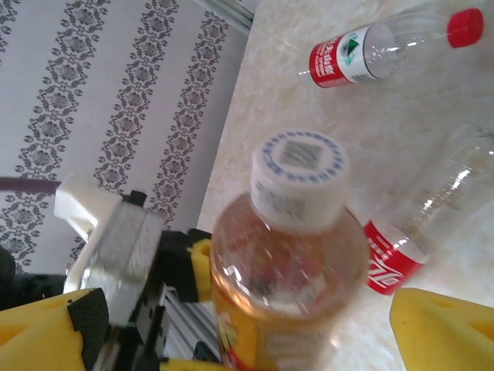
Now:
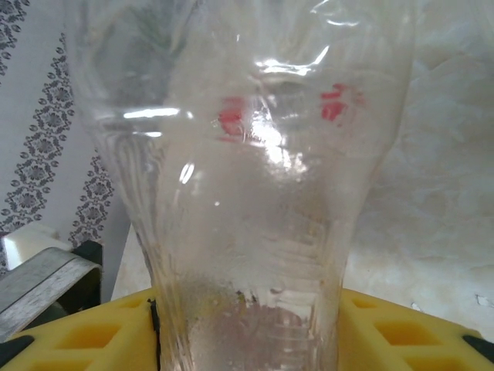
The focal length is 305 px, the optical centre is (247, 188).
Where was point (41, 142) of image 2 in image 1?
[123, 121]
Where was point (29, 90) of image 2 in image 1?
[114, 71]
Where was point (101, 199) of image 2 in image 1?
[175, 177]
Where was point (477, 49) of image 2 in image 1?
out of view
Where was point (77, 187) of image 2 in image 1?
[154, 165]
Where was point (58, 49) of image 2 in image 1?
[139, 29]
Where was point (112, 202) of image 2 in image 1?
[185, 181]
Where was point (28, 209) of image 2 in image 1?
[112, 184]
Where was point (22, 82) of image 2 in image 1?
[108, 63]
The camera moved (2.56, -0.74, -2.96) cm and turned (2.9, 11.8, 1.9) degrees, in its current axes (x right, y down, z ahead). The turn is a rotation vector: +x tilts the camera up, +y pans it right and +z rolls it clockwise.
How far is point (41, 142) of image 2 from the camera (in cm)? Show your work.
Match in image 1: (123, 121)
Lens distortion: small
Without the rotation = (123, 121) rotated by (-2.9, -11.8, -1.9) degrees = (41, 136)
Shift in y = 136 − 142 = -6 px, too small to triangulate
Depth ≈ 63.6 cm
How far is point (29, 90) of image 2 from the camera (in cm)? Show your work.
Match in image 1: (114, 71)
Lens distortion: small
Without the rotation = (114, 71) rotated by (-2.9, -11.8, -1.9) degrees = (30, 81)
Shift in y = 81 − 90 = -9 px, too small to triangulate
Depth ≈ 61.8 cm
